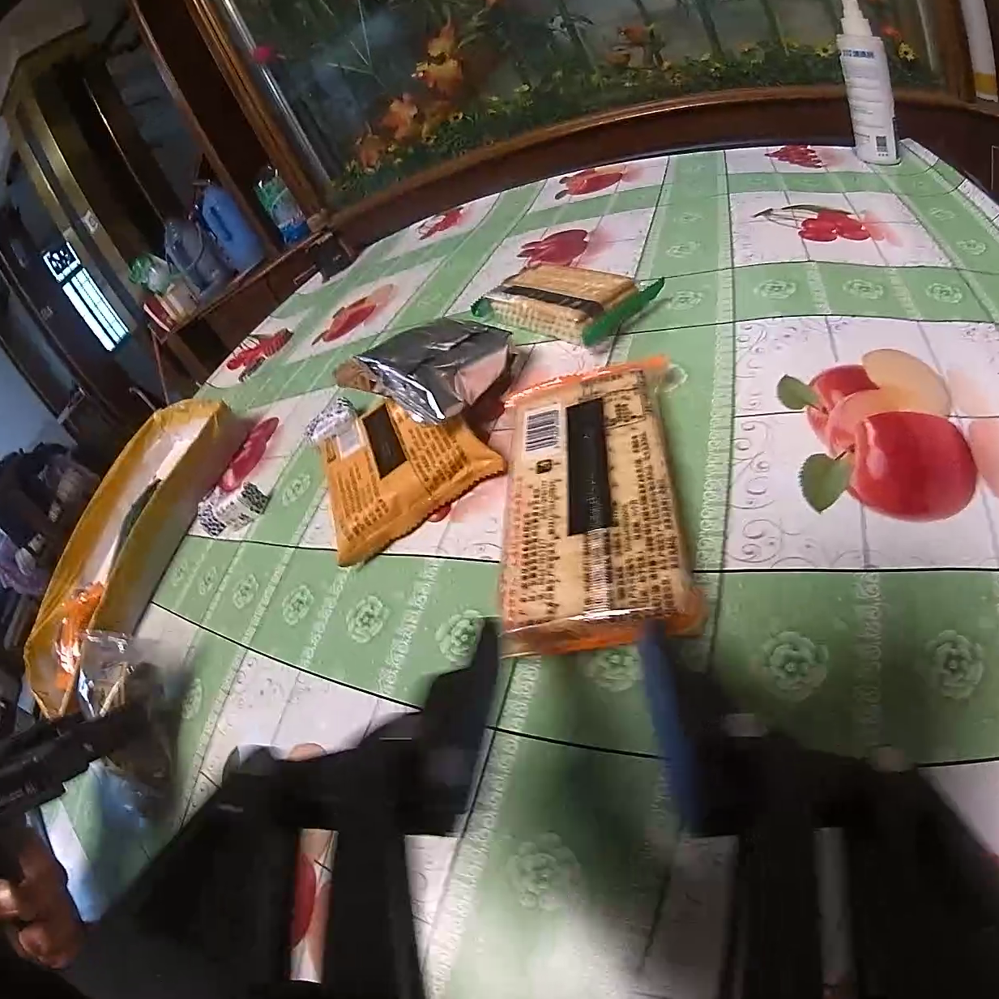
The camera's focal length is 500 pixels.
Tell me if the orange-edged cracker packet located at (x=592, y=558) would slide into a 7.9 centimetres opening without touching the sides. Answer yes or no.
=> Yes
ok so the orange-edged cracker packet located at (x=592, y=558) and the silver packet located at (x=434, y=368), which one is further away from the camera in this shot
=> The silver packet
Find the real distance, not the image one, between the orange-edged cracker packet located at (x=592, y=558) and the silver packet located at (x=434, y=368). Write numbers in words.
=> Twelve centimetres
